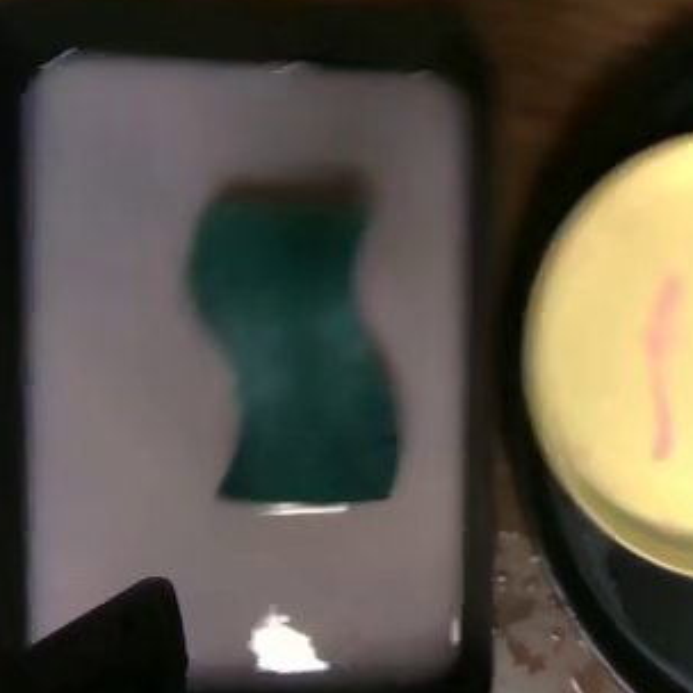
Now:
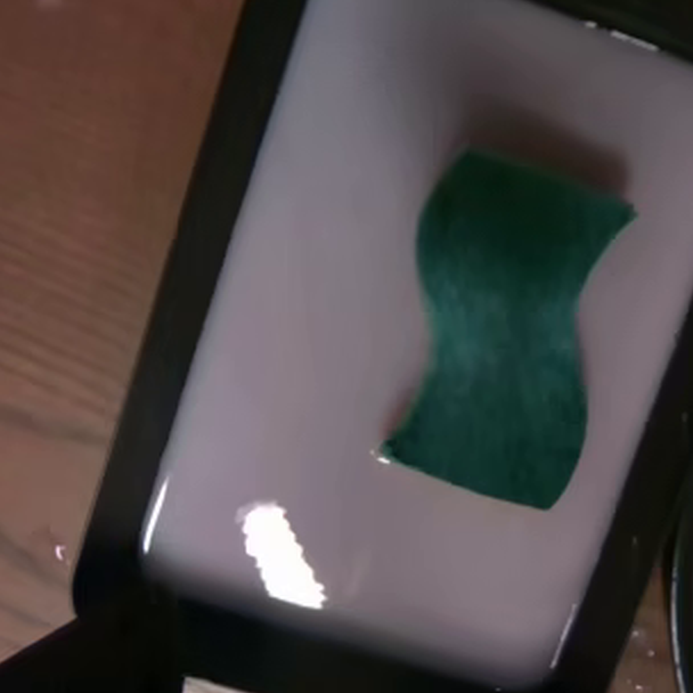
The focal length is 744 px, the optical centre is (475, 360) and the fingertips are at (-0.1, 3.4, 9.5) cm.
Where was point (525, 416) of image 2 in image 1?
[332, 422]
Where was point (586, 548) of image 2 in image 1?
[449, 520]
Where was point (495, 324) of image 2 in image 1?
[281, 350]
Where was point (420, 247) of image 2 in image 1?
[201, 308]
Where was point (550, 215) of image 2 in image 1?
[302, 240]
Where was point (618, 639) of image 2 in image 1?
[487, 591]
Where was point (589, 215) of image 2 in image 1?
[338, 228]
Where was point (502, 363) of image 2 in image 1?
[298, 383]
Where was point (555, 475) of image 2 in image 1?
[379, 464]
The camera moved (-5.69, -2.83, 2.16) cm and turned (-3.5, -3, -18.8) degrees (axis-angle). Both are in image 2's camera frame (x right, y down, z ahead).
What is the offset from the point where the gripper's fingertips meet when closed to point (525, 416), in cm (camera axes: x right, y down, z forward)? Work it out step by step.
In image 1: (332, 422)
Lens distortion: small
Without the rotation = (332, 422) rotated by (3.5, 3, 18.8) degrees = (367, 334)
Parallax in x = 367 − 525 = -158 px
Pixels from centre = 367 − 475 = -108 px
Depth = (focal length × move right − pixels from centre × move ahead) ÷ parallax = (744 × (-5.69) − (-108) × 2.16) ÷ (-158) = (-4233.36 − (-233.28)) ÷ (-158) = -4000.08 ÷ (-158) = 25.3 cm
Right of the camera = (x − centre x) × depth ÷ focal length = (525 − 475) × 25.3 ÷ 744 = 1.7 cm
Down from the camera = (y − centre y) × depth ÷ focal length = (416 − 360) × 25.3 ÷ 744 = 1.9 cm
From the fingertips = (right, down, depth) − fingertips = (1.7, 1.9, 25.3) − (-0.1, 3.4, 9.5) = (1.8, -1.5, 15.8) cm
Would closing now pinch that exact spot? no
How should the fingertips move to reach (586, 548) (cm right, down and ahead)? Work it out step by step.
In image 1: (449, 520)
Lens distortion: small
Without the rotation = (449, 520) rotated by (3.5, 3, 18.8) degrees = (445, 463)
Parallax in x = 445 − 586 = -141 px
Pixels from centre = 445 − 475 = -30 px
Depth = (focal length × move right − pixels from centre × move ahead) ÷ parallax = (744 × (-5.69) − (-30) × 2.16) ÷ (-141) = (-4233.36 − (-64.8)) ÷ (-141) = -4168.56 ÷ (-141) = 29.6 cm
Right of the camera = (x − centre x) × depth ÷ focal length = (586 − 475) × 29.6 ÷ 744 = 4.4 cm
Down from the camera = (y − centre y) × depth ÷ focal length = (548 − 360) × 29.6 ÷ 744 = 7.5 cm
From the fingertips = (right, down, depth) − fingertips = (4.4, 7.5, 29.6) − (-0.1, 3.4, 9.5) = (4.5, 4.1, 20.1) cm
Would closing now pinch that exact spot? no
